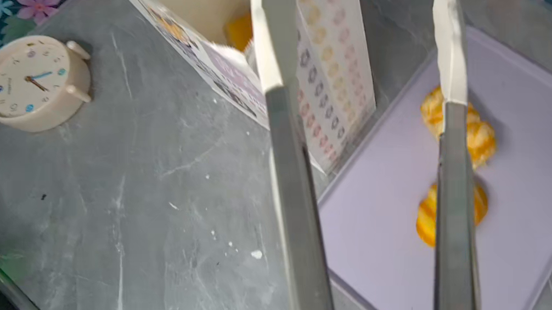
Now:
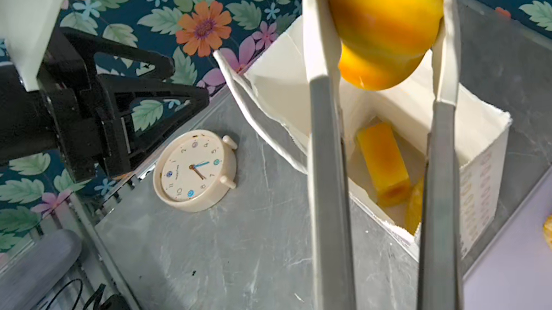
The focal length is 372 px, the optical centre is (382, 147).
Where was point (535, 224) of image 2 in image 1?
[414, 108]
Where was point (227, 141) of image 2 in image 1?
[74, 48]
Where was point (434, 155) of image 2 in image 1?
moved
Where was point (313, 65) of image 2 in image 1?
moved
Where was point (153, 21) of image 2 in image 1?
out of view
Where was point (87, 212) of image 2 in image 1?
out of view
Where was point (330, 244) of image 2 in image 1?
moved
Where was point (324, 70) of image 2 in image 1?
moved
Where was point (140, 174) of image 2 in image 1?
out of view
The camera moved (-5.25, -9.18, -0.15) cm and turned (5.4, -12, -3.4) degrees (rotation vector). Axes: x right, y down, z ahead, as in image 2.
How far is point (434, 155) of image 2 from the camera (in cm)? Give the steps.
In image 1: it moved, so can't triangulate
Depth by eye ≈ 8.6 cm
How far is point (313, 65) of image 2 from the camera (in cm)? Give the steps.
In image 1: it moved, so can't triangulate
Depth by eye ≈ 9.6 cm
